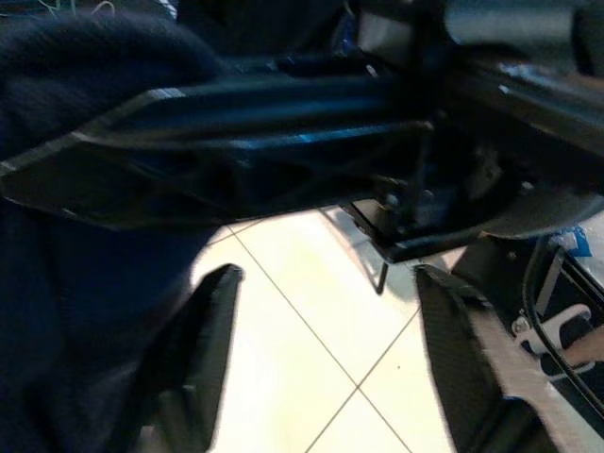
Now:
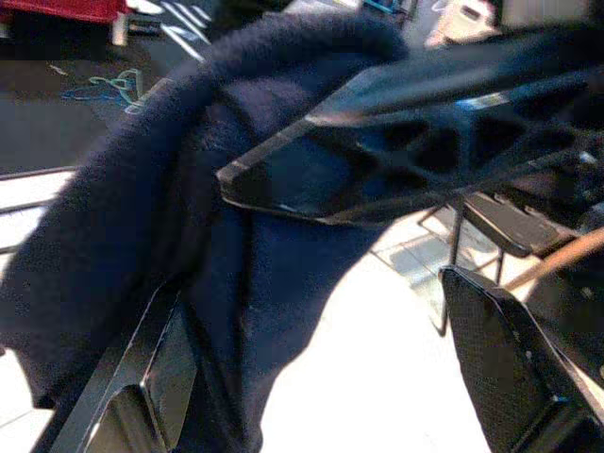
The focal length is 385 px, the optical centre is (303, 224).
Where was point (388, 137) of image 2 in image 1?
moved
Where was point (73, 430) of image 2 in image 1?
out of view
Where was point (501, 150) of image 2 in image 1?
moved
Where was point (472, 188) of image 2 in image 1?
moved
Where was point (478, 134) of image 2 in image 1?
moved
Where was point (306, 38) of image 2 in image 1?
moved
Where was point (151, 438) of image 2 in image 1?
on the gripper
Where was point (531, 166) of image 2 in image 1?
moved
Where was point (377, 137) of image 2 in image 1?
moved
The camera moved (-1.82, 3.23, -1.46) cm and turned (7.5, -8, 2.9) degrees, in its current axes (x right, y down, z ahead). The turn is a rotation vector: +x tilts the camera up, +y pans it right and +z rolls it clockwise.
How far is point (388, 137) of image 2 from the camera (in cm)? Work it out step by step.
Same point in image 1: it moved, so can't triangulate
Depth by eye ≈ 7.1 cm
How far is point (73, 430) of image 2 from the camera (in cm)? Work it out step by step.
Same point in image 1: out of view, so can't triangulate
Depth by eye ≈ 5.6 cm
